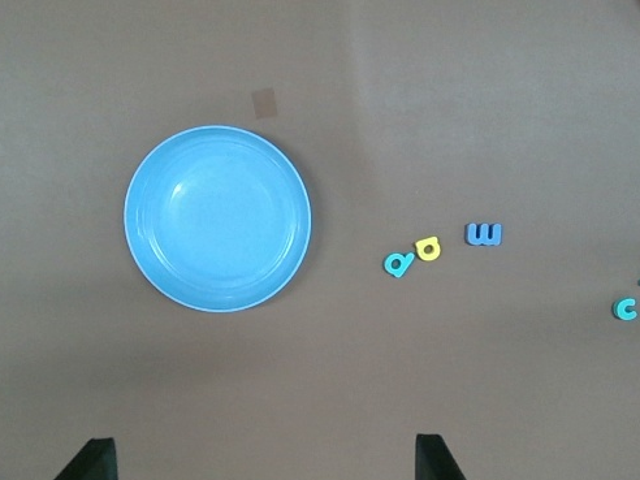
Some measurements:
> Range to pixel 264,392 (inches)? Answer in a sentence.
The distance from the camera to pixel 264,392 is 22.8 inches.
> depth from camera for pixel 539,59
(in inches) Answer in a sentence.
The camera sees pixel 539,59 at a depth of 21.5 inches.
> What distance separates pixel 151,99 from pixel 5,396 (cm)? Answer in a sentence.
The segment joining pixel 151,99 and pixel 5,396 has a length of 38.6 centimeters.
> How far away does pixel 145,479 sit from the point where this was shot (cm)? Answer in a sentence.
Pixel 145,479 sits 58.8 centimeters from the camera.
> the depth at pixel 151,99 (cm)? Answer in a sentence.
Relative to the camera, pixel 151,99 sits at a depth of 53.7 centimeters.
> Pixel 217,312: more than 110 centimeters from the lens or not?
no
